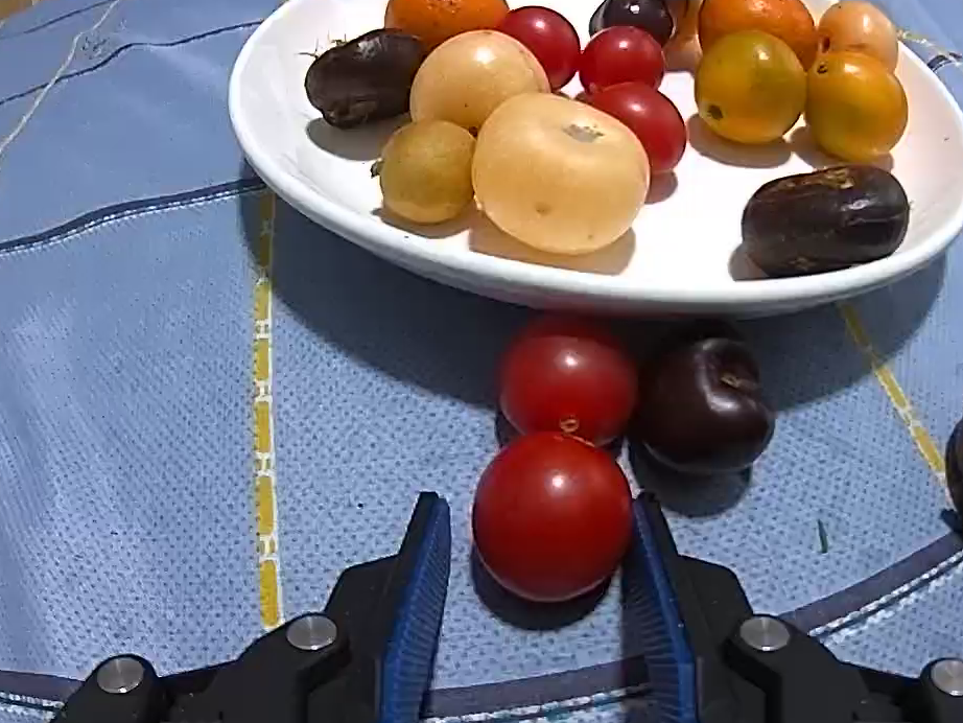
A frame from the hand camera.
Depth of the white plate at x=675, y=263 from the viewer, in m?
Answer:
Its depth is about 0.163 m.
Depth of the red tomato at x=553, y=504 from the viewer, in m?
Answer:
Its depth is about 0.104 m.
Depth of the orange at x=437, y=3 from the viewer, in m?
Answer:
Its depth is about 0.191 m.
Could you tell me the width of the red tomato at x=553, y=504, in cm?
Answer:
Around 2.7 cm across.
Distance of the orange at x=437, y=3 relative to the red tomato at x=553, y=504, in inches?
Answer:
Straight line: 6.7 in.
